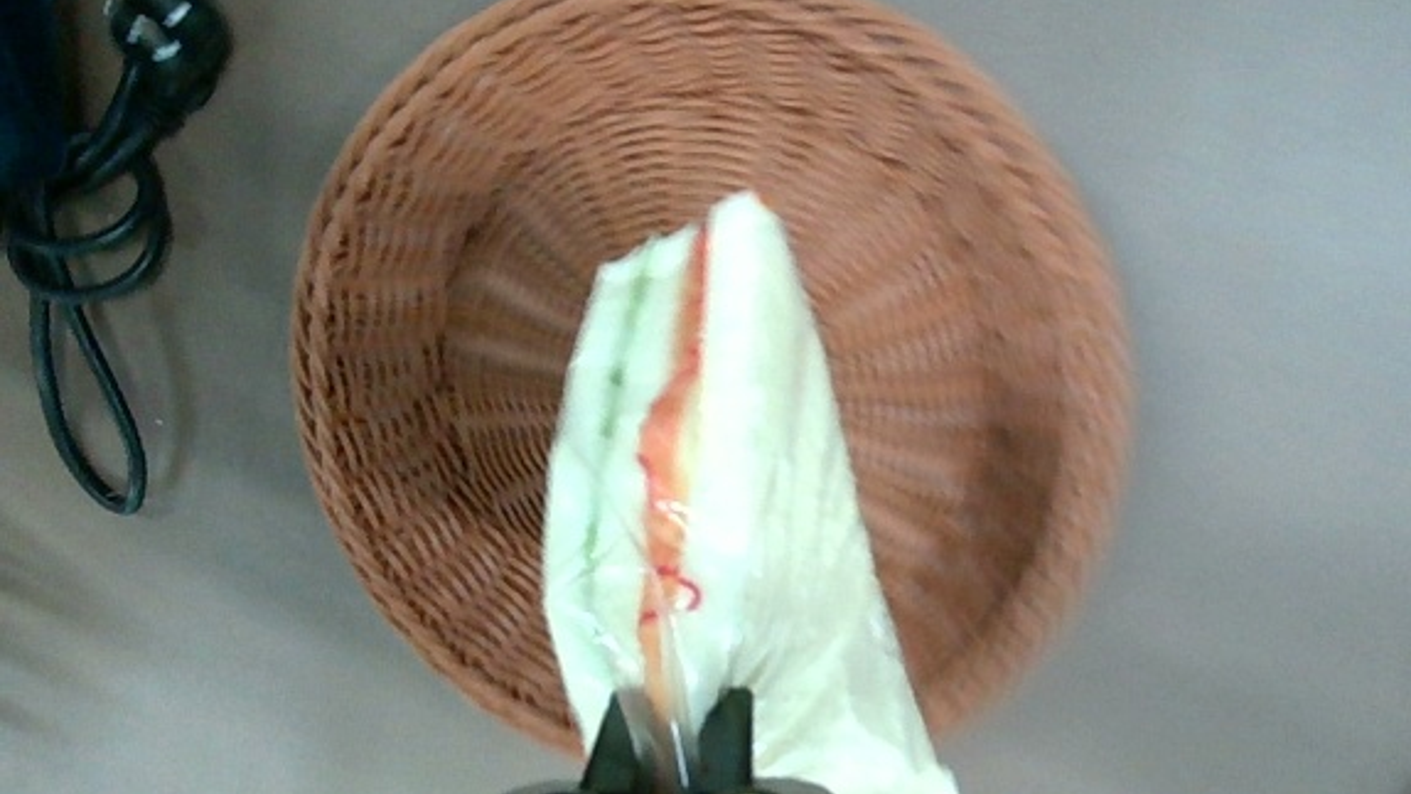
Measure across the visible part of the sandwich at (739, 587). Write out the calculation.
Real size: about 6.4 cm
Edge pixels: (550, 625), (871, 562)
Apparent size = sqrt((871 - 550)^2 + (625 - 562)^2) = 327 px
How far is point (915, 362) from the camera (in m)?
0.348
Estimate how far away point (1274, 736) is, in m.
0.380
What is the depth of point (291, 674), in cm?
45.0
